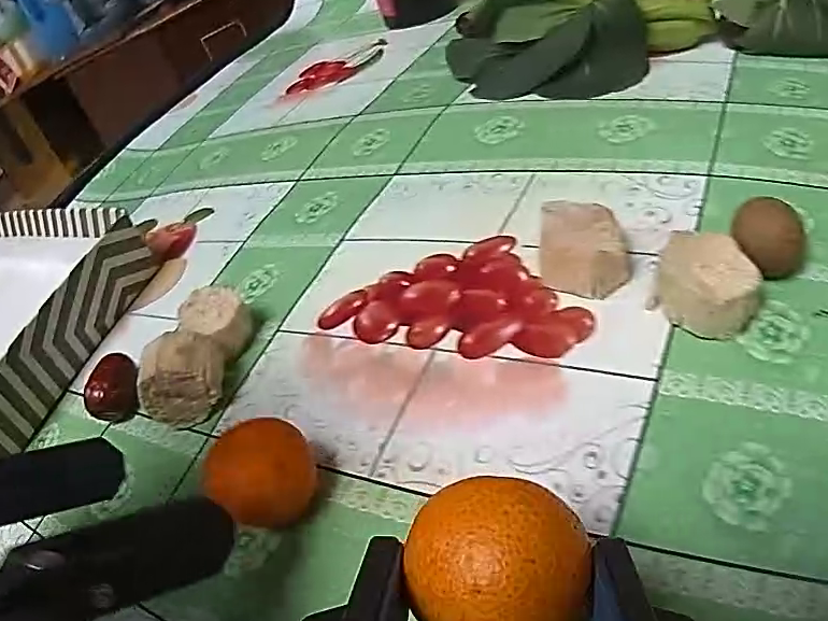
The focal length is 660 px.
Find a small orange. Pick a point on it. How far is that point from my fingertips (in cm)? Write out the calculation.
Where the fingertips would meet: pixel (490, 575), depth: about 12.9 cm
Small orange: pixel (261, 474), depth: about 16.2 cm
Ahead = object depth - fingertip depth = 16.2 - 12.9 = 3.3 cm
Right of the fingertips: about -5.8 cm
Down from the fingertips: about -1.6 cm
Distance = sqrt(ahead^2 + right^2 + down^2) = sqrt(3.3^2 + (-5.8)^2 + (-1.6)^2) = 6.9 cm
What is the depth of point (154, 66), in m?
1.263
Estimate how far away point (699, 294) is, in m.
0.166
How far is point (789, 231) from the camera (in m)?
0.170
